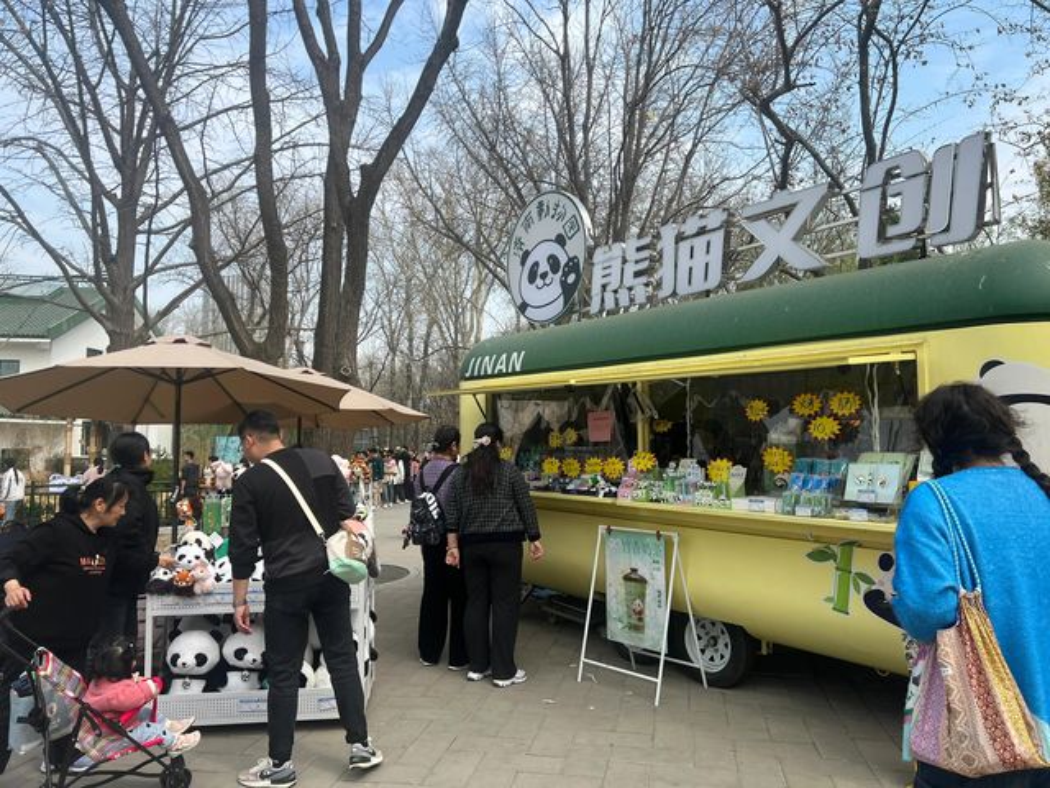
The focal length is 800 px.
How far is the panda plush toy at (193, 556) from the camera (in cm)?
482.4
